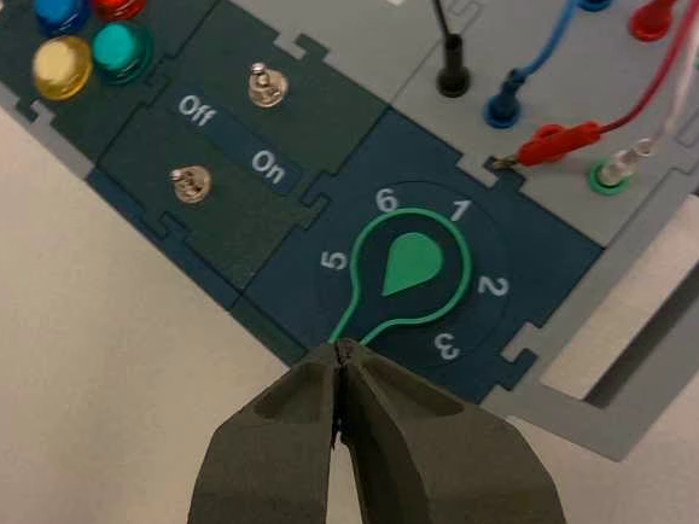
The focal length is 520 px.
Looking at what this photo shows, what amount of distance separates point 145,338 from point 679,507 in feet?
0.968

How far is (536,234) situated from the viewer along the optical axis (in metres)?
0.196

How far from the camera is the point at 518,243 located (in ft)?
0.646

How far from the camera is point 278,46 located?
0.740 feet

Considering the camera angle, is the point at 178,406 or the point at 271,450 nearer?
the point at 271,450

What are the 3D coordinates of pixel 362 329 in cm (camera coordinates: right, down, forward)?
(0.5, 2.6, 19.7)

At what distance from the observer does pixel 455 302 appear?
0.197 m

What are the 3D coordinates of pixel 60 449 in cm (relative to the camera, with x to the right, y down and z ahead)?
(-18.4, 12.0, 31.1)

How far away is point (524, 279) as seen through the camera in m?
0.195

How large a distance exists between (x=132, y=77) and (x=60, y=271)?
0.158m

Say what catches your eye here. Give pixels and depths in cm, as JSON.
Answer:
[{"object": "knob", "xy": [412, 269], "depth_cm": 19.1}]

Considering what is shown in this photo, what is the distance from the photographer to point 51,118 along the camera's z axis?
24.2 cm

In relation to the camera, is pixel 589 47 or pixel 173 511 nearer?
pixel 589 47

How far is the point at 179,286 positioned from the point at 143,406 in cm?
7.7

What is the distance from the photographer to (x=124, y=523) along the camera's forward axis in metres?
0.297

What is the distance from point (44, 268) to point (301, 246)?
220 millimetres

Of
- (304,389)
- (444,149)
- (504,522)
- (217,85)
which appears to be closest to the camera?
(504,522)

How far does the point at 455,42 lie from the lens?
0.604ft
